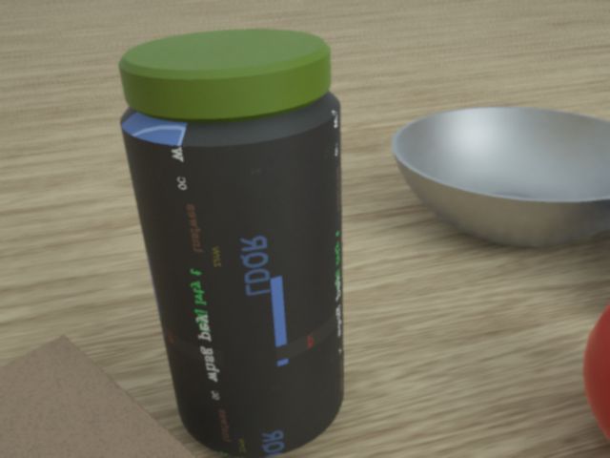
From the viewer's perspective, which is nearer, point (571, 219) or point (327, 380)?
point (327, 380)

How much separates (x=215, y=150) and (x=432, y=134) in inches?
11.69

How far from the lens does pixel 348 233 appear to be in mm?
386

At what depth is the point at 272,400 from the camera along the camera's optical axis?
0.209 metres

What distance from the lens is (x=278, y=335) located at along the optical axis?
7.72 inches

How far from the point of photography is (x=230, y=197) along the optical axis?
0.169m

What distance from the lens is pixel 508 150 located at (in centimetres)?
43.8

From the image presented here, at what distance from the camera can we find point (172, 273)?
189mm

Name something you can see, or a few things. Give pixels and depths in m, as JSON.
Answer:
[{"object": "bowl", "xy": [510, 168], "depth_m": 0.435}]

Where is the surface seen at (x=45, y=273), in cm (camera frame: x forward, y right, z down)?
(35.8, -16.1, 2.8)

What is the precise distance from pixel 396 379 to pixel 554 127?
26.0 cm

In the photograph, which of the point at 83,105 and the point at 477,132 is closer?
the point at 477,132

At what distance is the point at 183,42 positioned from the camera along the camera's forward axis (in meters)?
0.192

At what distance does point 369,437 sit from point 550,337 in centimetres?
11.2

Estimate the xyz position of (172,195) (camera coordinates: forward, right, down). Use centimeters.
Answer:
(17.2, -3.9, -1.0)

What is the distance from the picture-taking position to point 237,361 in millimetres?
199

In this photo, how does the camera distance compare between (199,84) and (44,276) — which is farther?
(44,276)

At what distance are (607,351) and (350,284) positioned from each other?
15.5cm
